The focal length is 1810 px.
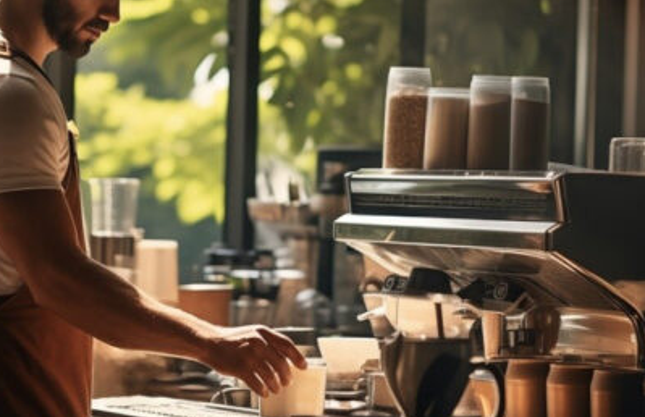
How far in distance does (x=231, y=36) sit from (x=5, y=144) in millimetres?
3433

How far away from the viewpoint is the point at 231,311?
4.97m

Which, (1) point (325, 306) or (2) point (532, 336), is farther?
(1) point (325, 306)

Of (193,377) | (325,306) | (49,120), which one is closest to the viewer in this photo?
(49,120)

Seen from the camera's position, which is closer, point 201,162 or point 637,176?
point 637,176

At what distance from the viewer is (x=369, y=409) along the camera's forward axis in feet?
9.34

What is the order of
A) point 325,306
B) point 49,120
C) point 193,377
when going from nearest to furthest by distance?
1. point 49,120
2. point 193,377
3. point 325,306

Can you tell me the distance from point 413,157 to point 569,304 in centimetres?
40

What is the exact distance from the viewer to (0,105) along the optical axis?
252 cm

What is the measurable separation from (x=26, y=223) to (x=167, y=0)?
3.61 meters

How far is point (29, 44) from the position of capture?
2799mm

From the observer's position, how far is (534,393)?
2.79 metres

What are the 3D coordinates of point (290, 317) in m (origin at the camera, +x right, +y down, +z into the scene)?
(-0.10, 0.32, 5.39)

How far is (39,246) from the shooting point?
247 centimetres

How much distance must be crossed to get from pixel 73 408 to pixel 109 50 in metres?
3.31

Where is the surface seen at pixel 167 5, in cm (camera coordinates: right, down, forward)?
(-52, -68, 602)

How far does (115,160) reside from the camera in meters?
7.03

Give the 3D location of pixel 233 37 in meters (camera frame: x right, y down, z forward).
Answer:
(-0.29, -0.55, 5.89)

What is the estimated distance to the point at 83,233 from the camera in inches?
114

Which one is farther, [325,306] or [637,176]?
[325,306]

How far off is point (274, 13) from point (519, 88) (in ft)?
10.2

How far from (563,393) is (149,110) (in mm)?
3782

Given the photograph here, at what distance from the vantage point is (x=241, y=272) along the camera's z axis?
5105 mm
